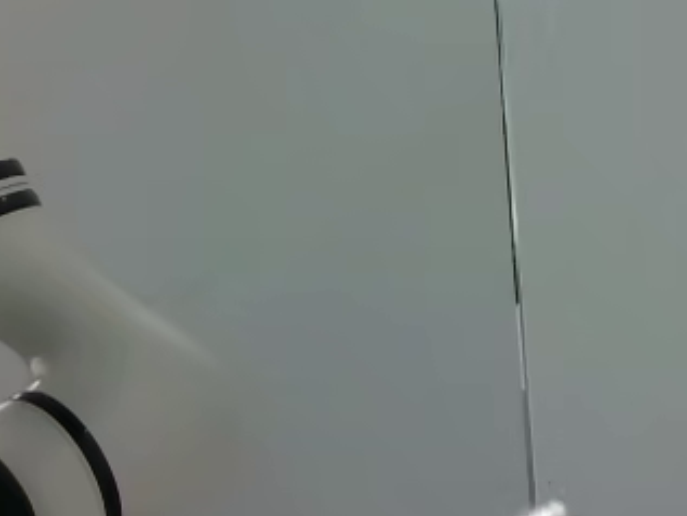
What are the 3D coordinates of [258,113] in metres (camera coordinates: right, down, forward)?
(-0.058, -0.099, 0.904)

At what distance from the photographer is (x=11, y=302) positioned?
0.488 m

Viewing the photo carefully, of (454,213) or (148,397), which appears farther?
(454,213)

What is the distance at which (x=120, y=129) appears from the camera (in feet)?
2.981

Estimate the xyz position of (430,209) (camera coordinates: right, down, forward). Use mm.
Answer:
(59, -33, 887)

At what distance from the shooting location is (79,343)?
19.43 inches

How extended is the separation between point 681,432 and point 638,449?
3.1 centimetres

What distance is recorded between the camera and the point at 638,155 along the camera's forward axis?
2.886ft

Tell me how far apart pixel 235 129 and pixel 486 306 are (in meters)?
0.211

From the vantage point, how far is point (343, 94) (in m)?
0.902

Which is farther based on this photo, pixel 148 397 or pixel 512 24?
pixel 512 24

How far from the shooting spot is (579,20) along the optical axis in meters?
0.895

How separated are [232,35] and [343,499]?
1.066ft

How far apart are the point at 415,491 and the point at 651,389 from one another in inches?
6.69

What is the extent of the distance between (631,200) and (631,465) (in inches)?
6.96

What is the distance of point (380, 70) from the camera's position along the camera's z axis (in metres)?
0.902

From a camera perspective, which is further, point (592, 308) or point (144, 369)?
point (592, 308)

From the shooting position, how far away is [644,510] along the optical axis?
84.8cm

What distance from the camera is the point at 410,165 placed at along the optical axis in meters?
0.892

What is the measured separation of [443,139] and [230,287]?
17.5 centimetres

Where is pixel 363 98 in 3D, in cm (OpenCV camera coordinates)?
(1.3, -11.0, 90.1)
